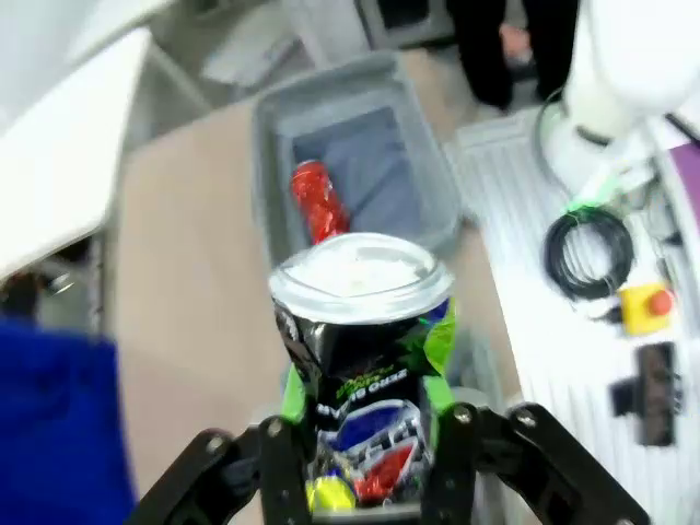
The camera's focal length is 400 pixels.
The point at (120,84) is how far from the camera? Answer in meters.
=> I'd estimate 0.827 meters.
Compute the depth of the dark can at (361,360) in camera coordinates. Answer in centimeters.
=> I'd say 11.5 centimeters.
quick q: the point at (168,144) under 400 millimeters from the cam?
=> No
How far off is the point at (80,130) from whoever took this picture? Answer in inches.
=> It's roughly 32.4 inches from the lens.
